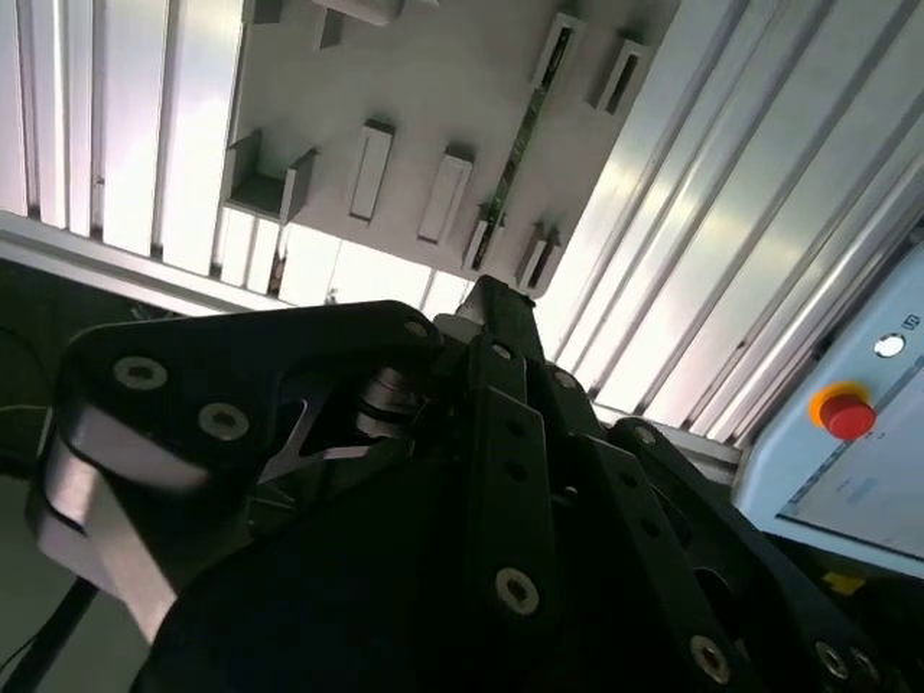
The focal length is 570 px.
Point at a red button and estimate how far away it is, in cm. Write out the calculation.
Pixel: (848, 417)
Edge pixels: (829, 399), (864, 434)
Apparent size = √((864 − 829)² + (434 − 399)²) = 49 px
True size ≈ 3.0 cm
Distance from the camera = focal length × true size ÷ apparent size = 570 × 3.0 ÷ 49 = 34.9 cm
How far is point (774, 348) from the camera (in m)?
0.395
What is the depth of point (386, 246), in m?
0.359
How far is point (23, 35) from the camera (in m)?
0.314
